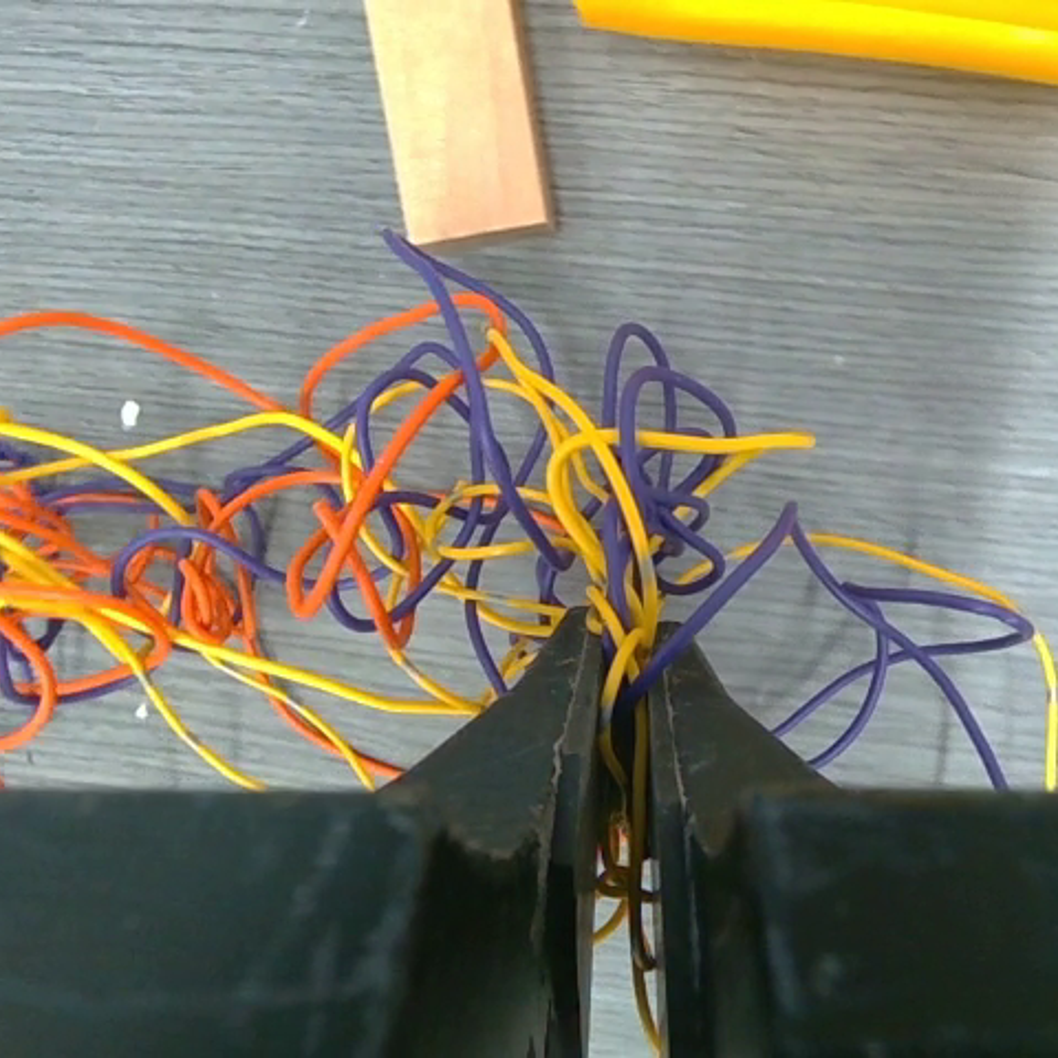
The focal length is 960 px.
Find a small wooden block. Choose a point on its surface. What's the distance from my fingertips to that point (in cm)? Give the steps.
Where the fingertips would meet: pixel (624, 640), depth ≈ 14.9 cm
Small wooden block: pixel (486, 188), depth ≈ 16.7 cm
Forward = object depth − fingertip depth = 16.7 − 14.9 = 1.8 cm
Right of the fingertips ≈ -2.5 cm
Down from the fingertips ≈ -7.7 cm
Distance = √(forward² + right² + down²) = √(1.8² + (-2.5)² + (-7.7)²) = 8.3 cm
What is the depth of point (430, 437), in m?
0.187
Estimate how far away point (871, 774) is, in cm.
18.9
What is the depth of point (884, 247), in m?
0.175
